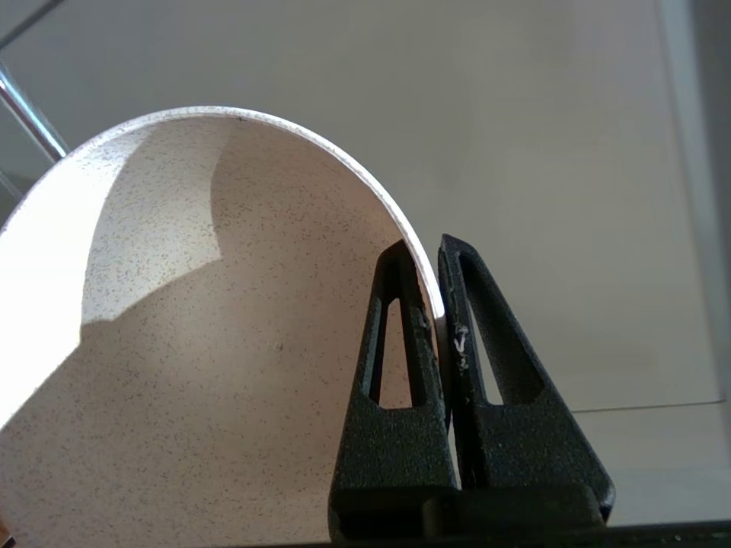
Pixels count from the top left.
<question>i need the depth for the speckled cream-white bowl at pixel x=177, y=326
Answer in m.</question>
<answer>That's 0.193 m.</answer>
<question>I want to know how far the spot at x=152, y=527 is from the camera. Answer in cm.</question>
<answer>Around 16.7 cm.</answer>
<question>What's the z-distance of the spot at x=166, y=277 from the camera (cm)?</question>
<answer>Roughly 18.9 cm from the viewpoint.</answer>
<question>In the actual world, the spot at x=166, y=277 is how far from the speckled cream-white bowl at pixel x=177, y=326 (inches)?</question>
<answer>Just about 0.8 in.</answer>
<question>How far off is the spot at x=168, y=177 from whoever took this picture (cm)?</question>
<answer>I'd estimate 16.7 cm.</answer>
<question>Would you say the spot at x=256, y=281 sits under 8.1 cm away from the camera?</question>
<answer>No.</answer>
